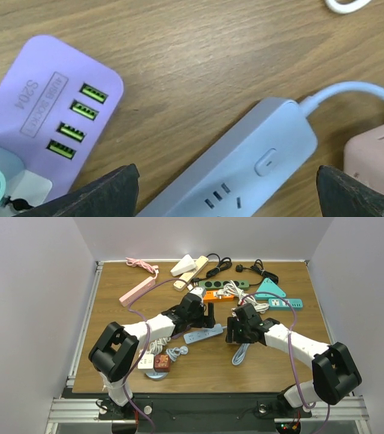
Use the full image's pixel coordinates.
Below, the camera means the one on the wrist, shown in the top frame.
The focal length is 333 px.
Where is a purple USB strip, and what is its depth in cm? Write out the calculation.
Location: (44, 102)
Edge pixels: (21, 158), (82, 54)
Size in pixels = sqrt((82 - 21)**2 + (158 - 54)**2) = 121 px
True size ~ 5.6 cm
Distance = focal length * true size / size in pixels = 333 * 5.6 / 121 = 15.4 cm
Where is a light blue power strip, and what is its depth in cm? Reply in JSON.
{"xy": [221, 216], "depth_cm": 19.5}
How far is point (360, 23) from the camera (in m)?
0.258
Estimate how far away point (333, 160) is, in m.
0.258
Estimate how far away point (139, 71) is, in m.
0.200
